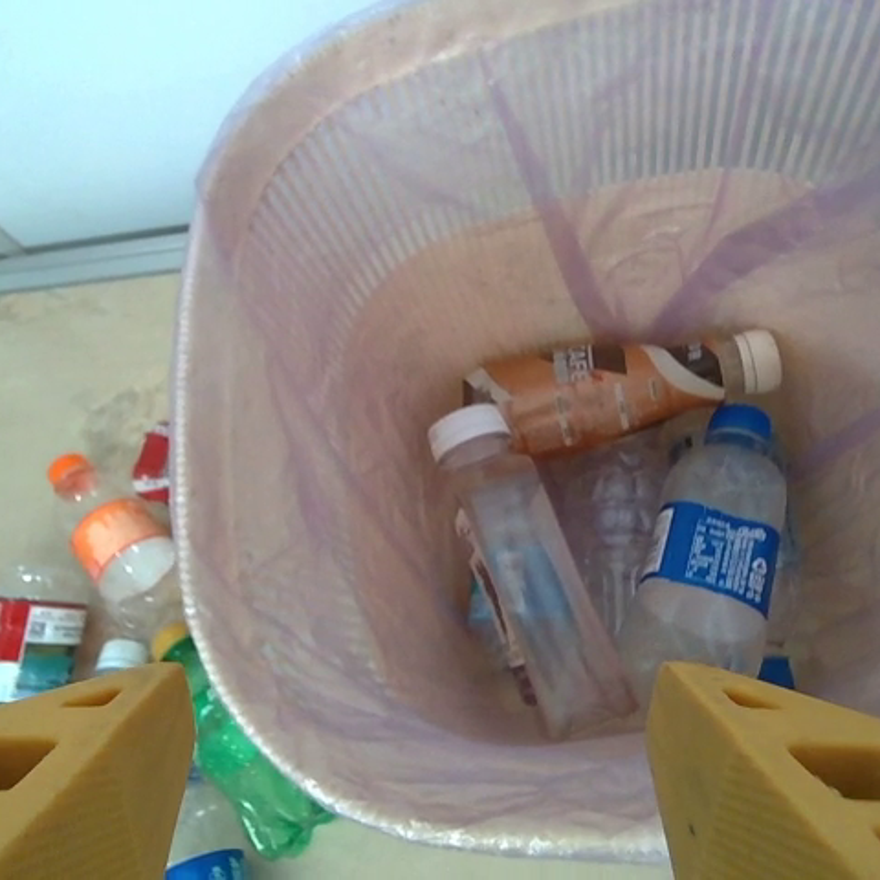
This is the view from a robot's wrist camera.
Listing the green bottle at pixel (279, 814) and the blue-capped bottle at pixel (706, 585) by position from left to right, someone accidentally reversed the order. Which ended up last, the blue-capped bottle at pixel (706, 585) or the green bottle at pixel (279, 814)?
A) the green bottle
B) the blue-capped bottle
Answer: A)
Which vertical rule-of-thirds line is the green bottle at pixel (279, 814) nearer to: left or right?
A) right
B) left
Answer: B)
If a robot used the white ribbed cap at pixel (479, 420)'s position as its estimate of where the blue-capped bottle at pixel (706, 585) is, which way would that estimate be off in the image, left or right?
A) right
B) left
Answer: B)
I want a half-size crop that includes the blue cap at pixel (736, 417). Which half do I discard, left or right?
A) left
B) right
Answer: A)
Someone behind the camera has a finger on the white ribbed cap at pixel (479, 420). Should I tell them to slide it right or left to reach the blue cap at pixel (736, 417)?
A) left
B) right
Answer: B)
